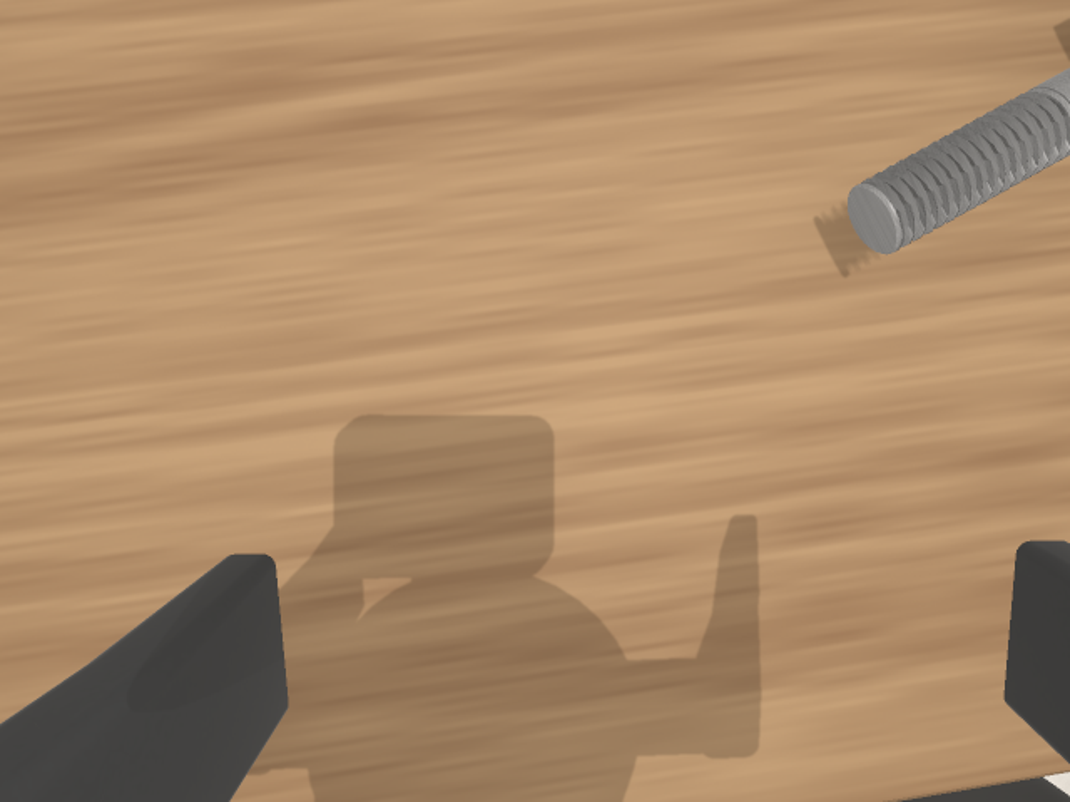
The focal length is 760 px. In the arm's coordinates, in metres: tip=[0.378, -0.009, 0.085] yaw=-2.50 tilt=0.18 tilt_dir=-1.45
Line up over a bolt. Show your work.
Bolt: pixel (963, 167)
Where the gripper would land: (564, 505)
Offset right in the picture ≈ 0.095 m
Offset up in the picture ≈ 0.084 m
Picture right, in the arm's axes = (cos(yaw), sin(yaw)) = (cos(-2.50), sin(-2.50)) = (-0.801, -0.598)
Picture up, in the arm's axes = (-sin(yaw), cos(yaw)) = (0.598, -0.801)
Move = offset right × picture right + offset up × picture up = 0.095 × (-0.801, -0.598) + 0.084 × (0.598, -0.801) = (-0.026, -0.124) m
New position = tip + move = (0.378, -0.009) + (-0.026, -0.124) = (0.352, -0.133) m
Length of the move = √((-0.026)² + (-0.124)²) = 0.127 m
Lined up already (within 0.02 m)? 0.127 ≥ 0.02, so no
